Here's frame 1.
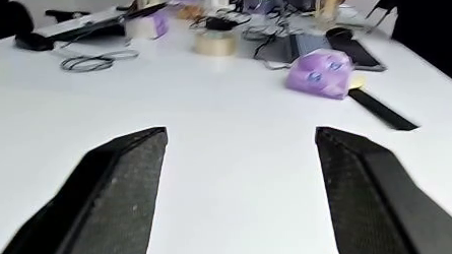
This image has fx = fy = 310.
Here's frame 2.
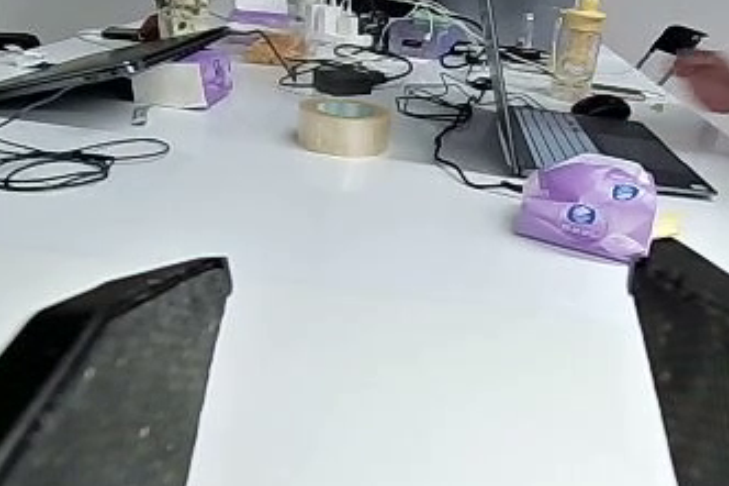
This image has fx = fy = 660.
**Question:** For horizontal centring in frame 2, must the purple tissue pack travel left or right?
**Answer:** Left

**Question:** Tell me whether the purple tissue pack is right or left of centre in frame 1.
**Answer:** Right

